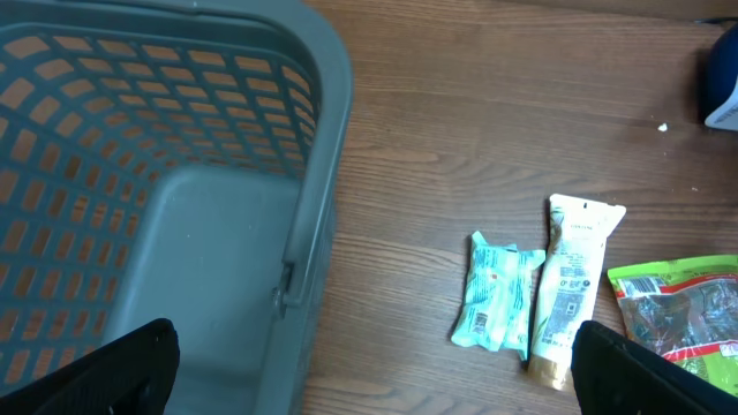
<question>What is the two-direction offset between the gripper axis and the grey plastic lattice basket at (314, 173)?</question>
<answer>2.8 cm to the left; 0.6 cm up</answer>
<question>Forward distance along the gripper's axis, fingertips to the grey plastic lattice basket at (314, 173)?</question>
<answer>10.5 cm</answer>
